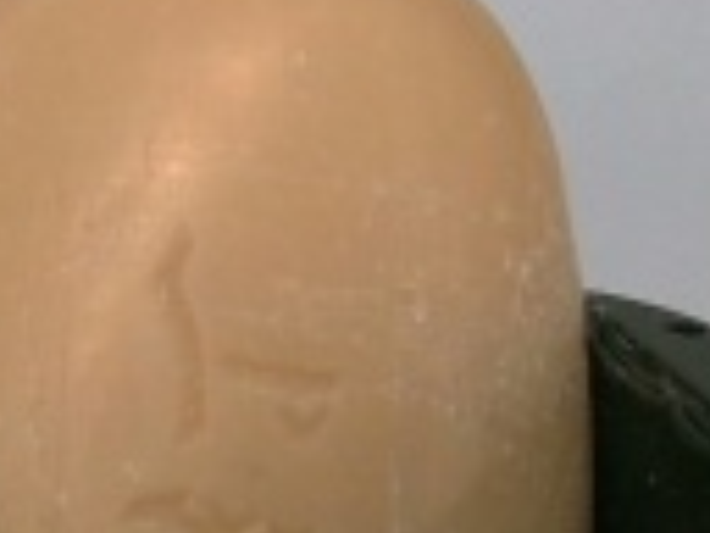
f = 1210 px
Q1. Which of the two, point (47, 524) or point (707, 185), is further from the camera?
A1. Point (707, 185)

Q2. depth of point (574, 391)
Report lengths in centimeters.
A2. 9.1 cm

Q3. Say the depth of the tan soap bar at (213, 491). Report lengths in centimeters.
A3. 7.5 cm

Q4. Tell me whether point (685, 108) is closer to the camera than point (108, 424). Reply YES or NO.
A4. NO

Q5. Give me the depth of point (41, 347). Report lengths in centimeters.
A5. 7.6 cm

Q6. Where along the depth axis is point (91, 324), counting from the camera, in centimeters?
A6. 7.6 cm

